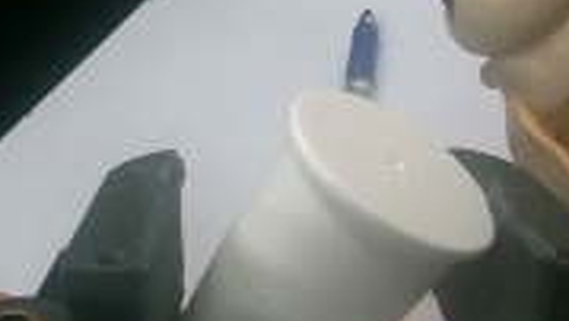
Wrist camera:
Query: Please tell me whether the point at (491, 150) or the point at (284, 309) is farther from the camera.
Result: the point at (491, 150)
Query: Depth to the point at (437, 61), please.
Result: roughly 29.7 cm
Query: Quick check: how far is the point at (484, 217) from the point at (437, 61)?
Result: roughly 21.8 cm
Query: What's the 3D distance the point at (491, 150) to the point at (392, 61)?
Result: roughly 8.2 cm
